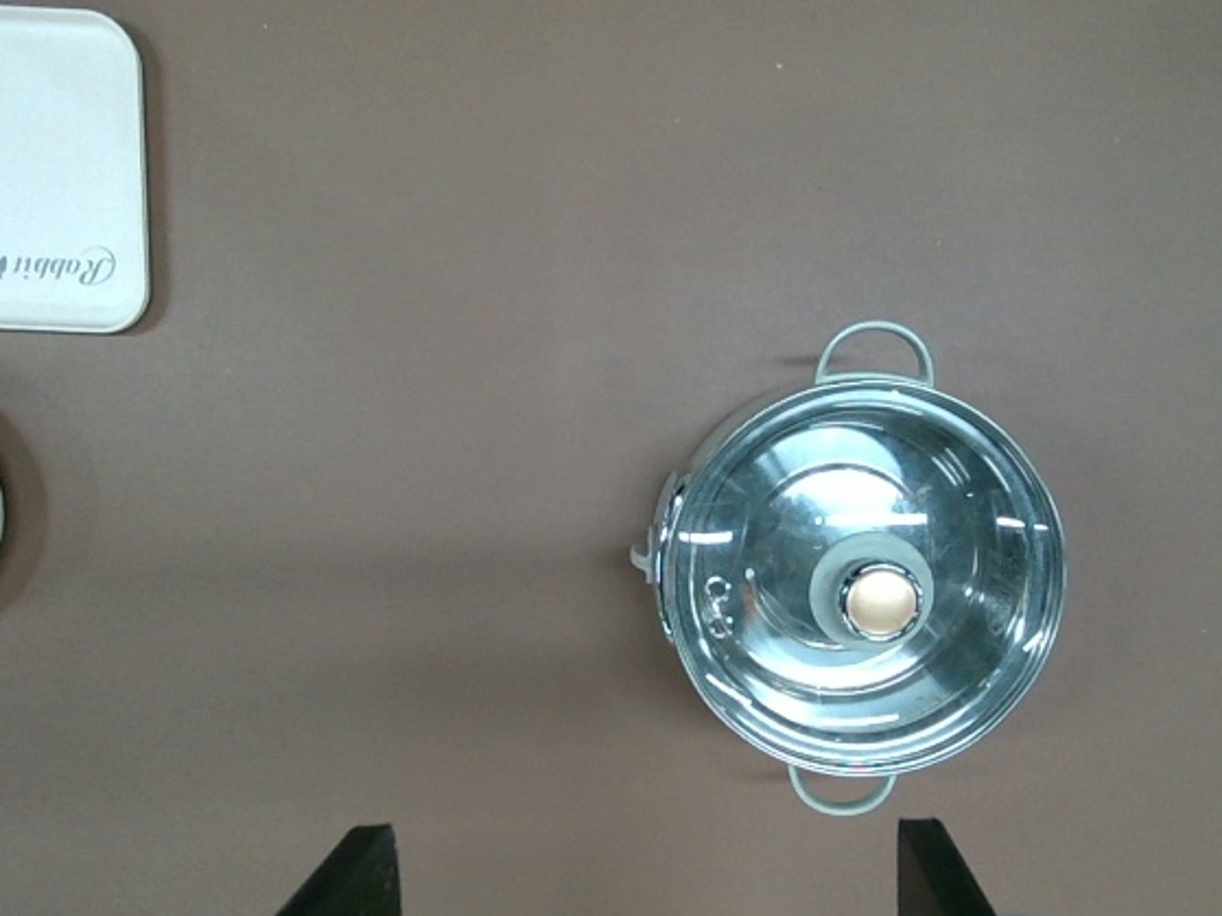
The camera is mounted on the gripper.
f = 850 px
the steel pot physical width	24.1 centimeters
